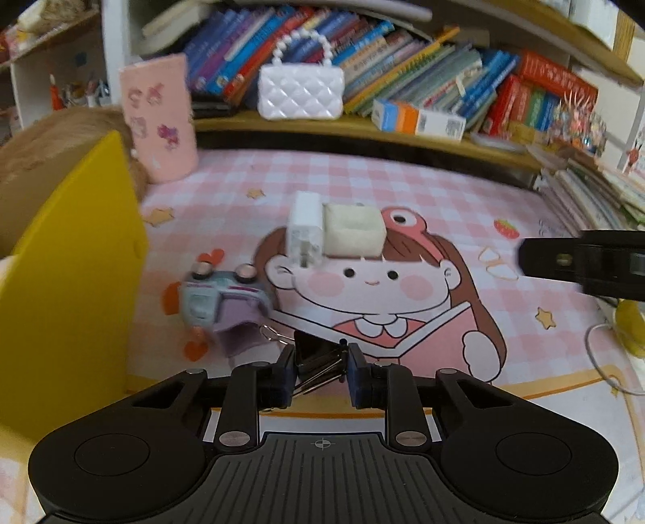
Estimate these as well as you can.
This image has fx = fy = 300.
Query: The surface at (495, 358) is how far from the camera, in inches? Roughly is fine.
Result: 8 in
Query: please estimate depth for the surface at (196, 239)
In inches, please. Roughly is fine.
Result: 10 in
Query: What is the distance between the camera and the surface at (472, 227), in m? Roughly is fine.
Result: 0.32 m
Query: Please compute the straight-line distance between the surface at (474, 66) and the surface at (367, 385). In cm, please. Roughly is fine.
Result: 53 cm
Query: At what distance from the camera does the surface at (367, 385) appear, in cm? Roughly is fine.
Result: 10 cm
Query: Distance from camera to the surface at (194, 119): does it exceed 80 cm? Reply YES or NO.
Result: NO
